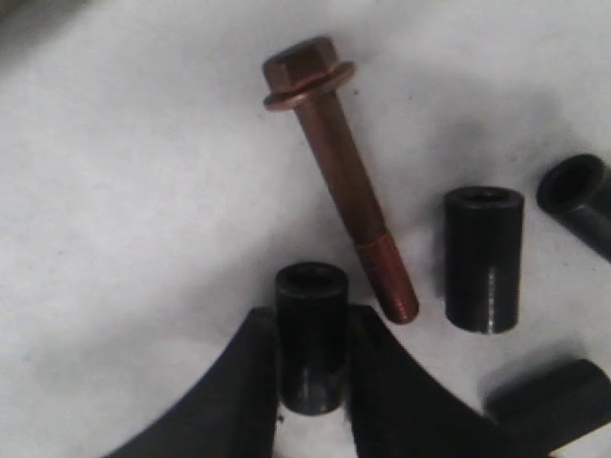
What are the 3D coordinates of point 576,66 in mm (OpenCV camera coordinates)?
(65, -34, 114)

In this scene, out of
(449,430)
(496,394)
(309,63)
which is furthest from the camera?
(496,394)

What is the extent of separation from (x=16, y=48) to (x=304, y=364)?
88mm

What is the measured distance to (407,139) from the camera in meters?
0.113

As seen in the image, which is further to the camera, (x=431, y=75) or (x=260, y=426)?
(x=431, y=75)

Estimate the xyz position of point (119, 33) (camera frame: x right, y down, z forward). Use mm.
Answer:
(-37, -35, 95)

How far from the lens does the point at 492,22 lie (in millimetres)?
107

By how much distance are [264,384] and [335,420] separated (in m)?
0.057

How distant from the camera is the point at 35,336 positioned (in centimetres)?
11.2

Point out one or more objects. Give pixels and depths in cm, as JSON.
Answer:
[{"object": "black sleeve", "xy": [310, 367], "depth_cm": 10.6}]

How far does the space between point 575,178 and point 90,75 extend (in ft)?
0.373

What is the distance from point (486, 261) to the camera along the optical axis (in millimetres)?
109

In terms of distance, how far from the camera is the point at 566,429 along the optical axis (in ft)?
0.433

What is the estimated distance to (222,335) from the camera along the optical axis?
4.77 inches

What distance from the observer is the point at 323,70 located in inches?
3.75

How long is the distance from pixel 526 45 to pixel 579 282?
0.070m

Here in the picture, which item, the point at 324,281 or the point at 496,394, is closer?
the point at 324,281

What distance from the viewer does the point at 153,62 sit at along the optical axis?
98mm
